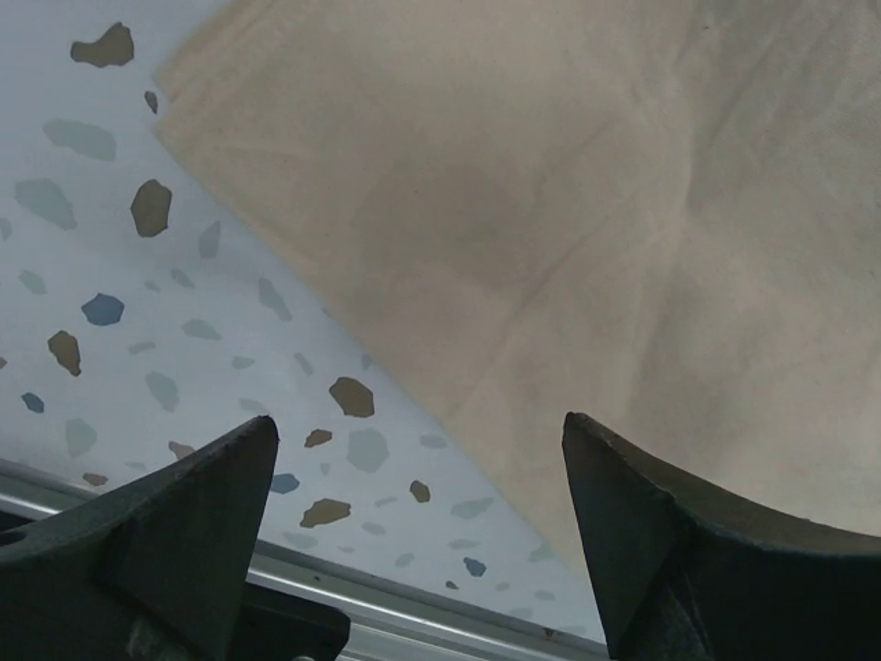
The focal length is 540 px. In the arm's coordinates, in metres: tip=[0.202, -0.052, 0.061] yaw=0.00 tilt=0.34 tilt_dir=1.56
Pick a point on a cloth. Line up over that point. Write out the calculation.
Cloth: at (600, 207)
Going straight down, the gripper lands at: (424, 323)
Error right in the image: about 0.059 m
Error up in the image: about 0.045 m
Image right, in the arm's axes = (cos(yaw), sin(yaw)) = (cos(0.00), sin(0.00)) = (1.000, 0.000)
Image up, in the arm's axes = (-sin(yaw), cos(yaw)) = (0.000, 1.000)
Move = error right * image right + error up * image up = 0.059 * (1.000, 0.000) + 0.045 * (0.000, 1.000) = (0.059, 0.045) m
Goal = tip + move = (0.202, -0.052) + (0.059, 0.045) = (0.261, -0.007) m
Length of the move = sqrt(0.059^2 + 0.045^2) = 0.074 m
Already lined up (within 0.02 m)? 0.074 >= 0.02, so no
